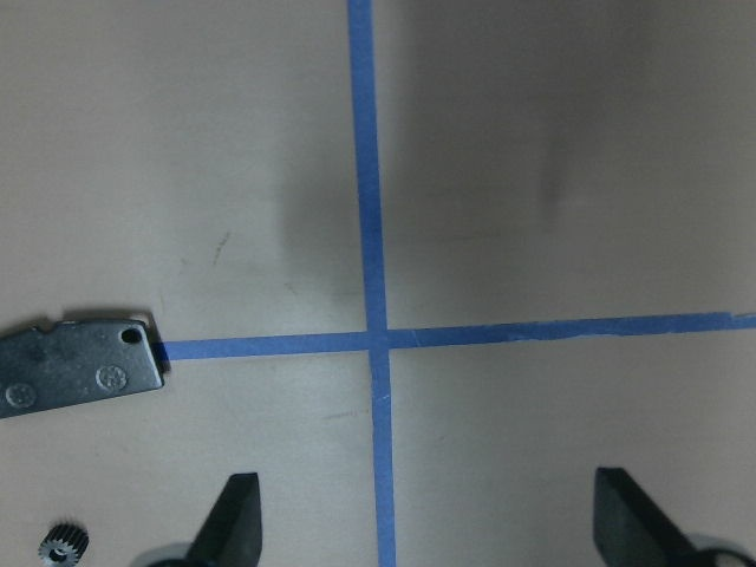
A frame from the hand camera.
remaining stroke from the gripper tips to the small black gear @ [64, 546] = 12cm
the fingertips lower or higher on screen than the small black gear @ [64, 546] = Higher
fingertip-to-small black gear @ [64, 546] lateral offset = Left by 18cm
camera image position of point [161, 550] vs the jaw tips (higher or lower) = Lower
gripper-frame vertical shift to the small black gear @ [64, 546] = Down by 10cm
